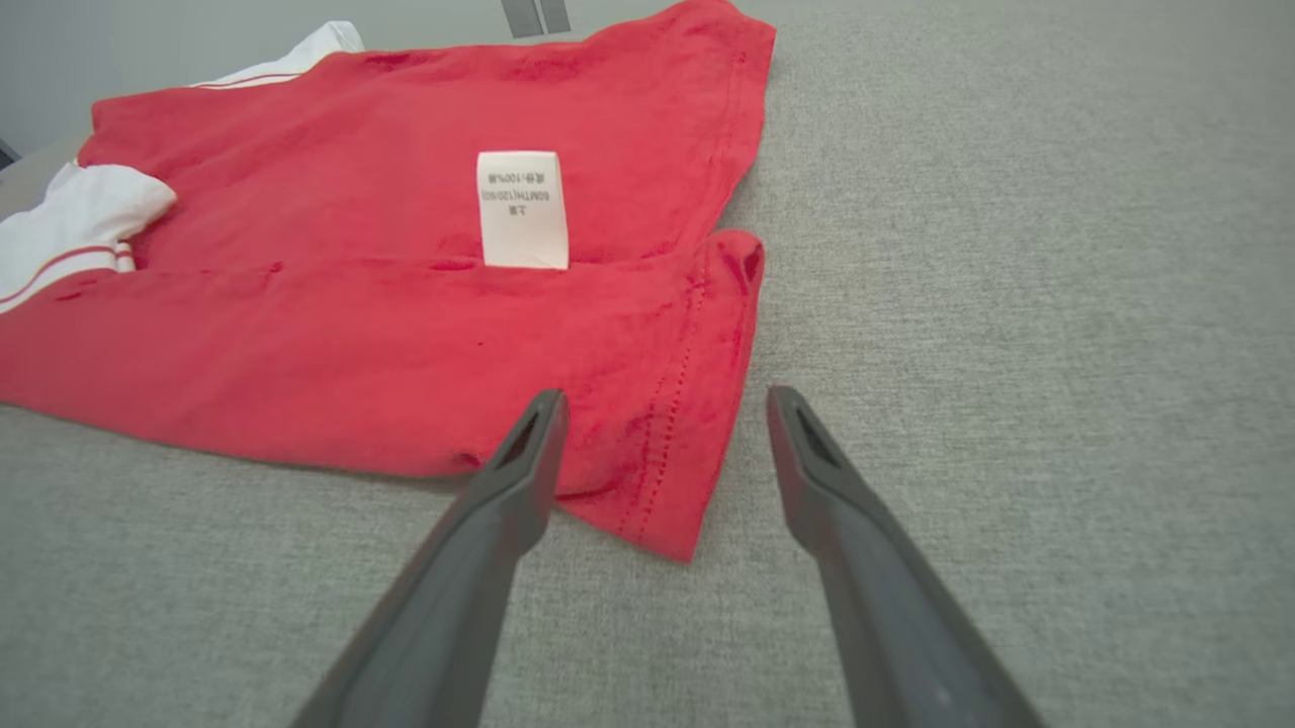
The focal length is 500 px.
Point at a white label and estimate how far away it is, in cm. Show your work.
Pixel: (519, 175)
Edges: (518, 151), (527, 267)
Size in pixels = √((527 − 518)² + (267 − 151)²) = 116 px
Real size ≈ 3.3 cm
Depth = focal length × real size / size in pixels = 500 × 3.3 / 116 = 14.2 cm
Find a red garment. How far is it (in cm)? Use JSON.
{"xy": [312, 337], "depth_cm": 16.0}
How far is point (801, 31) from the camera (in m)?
0.27
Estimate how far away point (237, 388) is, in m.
0.16
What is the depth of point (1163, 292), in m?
0.14
